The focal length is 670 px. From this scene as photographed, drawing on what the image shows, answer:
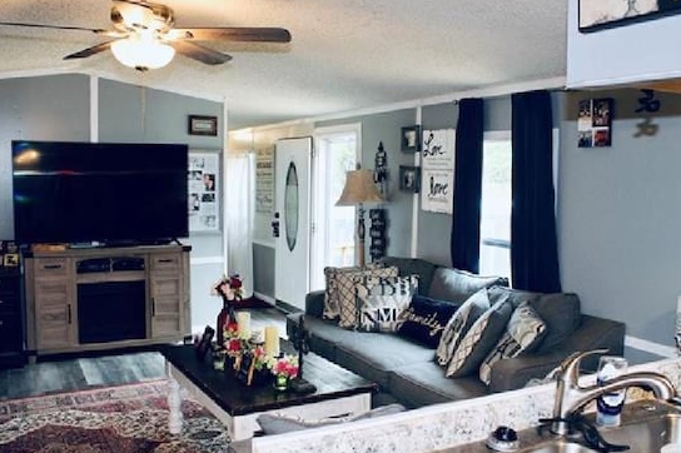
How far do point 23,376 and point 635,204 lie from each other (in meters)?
4.65

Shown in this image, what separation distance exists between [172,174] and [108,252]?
2.97 feet

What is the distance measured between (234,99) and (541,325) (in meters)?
4.25

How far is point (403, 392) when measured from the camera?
3.90 m

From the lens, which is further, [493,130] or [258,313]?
[258,313]

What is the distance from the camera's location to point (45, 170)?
5791mm

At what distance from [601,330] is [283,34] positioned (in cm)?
237

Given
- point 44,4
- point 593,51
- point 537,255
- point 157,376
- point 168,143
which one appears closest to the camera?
point 593,51

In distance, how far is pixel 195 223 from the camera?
22.2 feet

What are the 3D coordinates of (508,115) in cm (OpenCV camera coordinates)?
(118, -78, 472)

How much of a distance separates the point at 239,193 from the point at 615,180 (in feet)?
18.4

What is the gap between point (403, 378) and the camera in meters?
3.92

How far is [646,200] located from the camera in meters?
3.69

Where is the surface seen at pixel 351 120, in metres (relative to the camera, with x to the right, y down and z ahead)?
(0.11, -1.06, 6.78)

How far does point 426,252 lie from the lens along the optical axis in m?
5.66

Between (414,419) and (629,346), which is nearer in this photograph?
(414,419)

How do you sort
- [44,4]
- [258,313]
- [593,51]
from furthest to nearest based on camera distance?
[258,313] → [44,4] → [593,51]

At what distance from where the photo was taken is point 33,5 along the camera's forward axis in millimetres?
3676

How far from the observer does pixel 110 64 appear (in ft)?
18.8

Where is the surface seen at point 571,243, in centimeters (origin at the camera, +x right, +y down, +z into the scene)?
(145, 11, 422)

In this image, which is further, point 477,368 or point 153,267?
point 153,267

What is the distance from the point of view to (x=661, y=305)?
11.8 ft

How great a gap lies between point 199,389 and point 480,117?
2785mm
